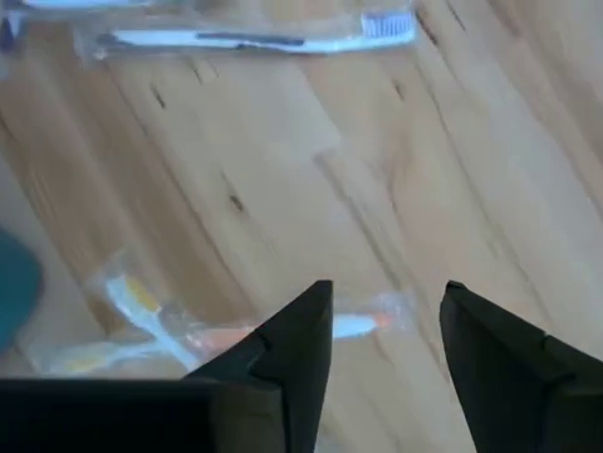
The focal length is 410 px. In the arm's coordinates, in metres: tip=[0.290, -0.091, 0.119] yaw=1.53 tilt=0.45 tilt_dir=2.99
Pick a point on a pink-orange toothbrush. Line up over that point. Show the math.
Pink-orange toothbrush: pixel (352, 326)
Spot straight below the gripper: (356, 278)
Offset right in the image: about -0.002 m
Offset up in the image: about -0.028 m
Image right, in the arm's axes = (cos(yaw), sin(yaw)) = (cos(1.53), sin(1.53)) = (0.041, 0.999)
Image up, in the arm's axes = (-sin(yaw), cos(yaw)) = (-0.999, 0.041)
Move = offset right * image right + offset up * image up = -0.002 * (0.041, 0.999) + (-0.028) * (-0.999, 0.041) = (0.028, -0.003) m
Goal = tip + move = (0.290, -0.091) + (0.028, -0.003) = (0.318, -0.094) m
Length of the move = sqrt(0.028^2 + (-0.003)^2) = 0.028 m
Already lined up (within 0.02 m)? 0.028 >= 0.02, so no
